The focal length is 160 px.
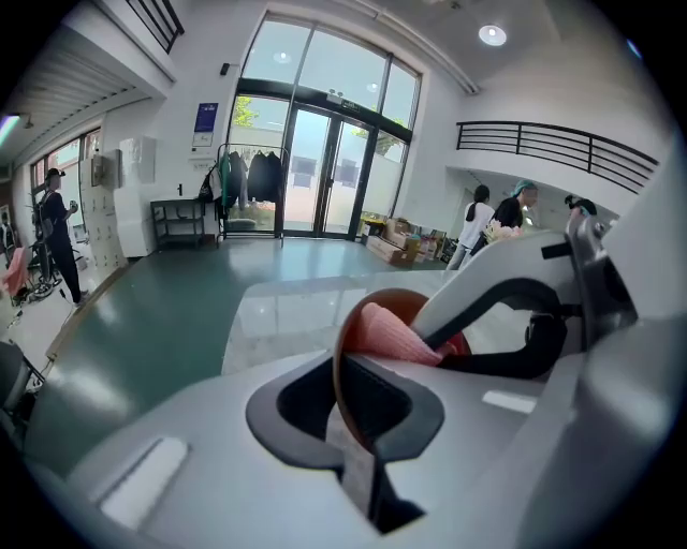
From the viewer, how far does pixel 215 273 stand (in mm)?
1566

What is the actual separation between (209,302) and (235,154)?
194.4 centimetres

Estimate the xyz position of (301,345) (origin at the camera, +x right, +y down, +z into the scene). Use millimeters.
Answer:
(-62, 127, 252)

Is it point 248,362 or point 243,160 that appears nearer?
point 248,362

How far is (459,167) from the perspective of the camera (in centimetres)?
297.5

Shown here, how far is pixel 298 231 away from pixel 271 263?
47.17 inches

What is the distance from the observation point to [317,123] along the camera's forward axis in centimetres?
221.9

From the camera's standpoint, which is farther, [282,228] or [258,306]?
[282,228]

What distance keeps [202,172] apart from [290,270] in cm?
194.4

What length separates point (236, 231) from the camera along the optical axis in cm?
258.7

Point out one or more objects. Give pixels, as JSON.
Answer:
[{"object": "pink cloth", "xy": [391, 334]}, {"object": "glass doors", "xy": [346, 177]}]

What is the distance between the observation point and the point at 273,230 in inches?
111.73

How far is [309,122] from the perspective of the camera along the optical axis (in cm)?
217.1

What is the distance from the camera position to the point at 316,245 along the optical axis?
2.89 meters

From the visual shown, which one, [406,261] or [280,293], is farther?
[406,261]

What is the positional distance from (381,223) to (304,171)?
72.46 inches

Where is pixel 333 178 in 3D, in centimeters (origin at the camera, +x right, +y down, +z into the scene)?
(-9.1, -171.9, 280.4)

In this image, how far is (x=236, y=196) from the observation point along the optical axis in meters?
1.92
